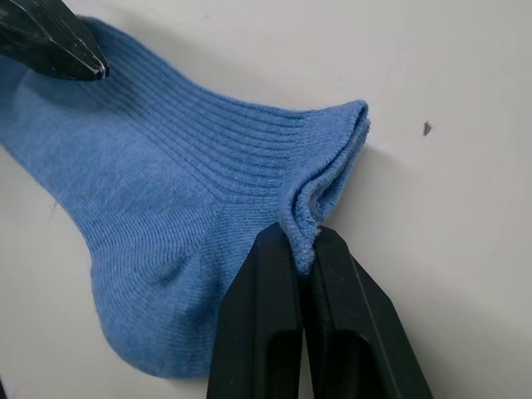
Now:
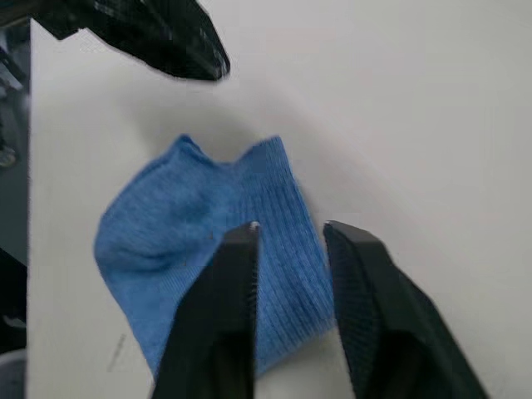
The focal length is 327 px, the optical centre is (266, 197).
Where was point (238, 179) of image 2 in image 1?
moved
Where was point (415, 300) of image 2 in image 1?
on the gripper
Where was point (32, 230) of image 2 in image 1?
out of view
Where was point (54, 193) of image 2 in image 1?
out of view
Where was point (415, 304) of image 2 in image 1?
on the gripper
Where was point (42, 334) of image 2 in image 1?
out of view
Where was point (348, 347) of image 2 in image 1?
on the gripper
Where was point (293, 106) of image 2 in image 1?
out of view
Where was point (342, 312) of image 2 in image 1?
on the gripper
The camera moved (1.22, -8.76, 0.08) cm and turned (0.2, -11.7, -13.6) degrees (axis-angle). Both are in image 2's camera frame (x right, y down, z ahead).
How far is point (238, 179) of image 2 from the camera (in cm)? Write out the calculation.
Match in image 1: it moved, so can't triangulate
Depth ≈ 16.4 cm
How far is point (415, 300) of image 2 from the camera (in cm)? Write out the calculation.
Match in image 1: it moves with the camera, so can't triangulate
Depth ≈ 6.4 cm
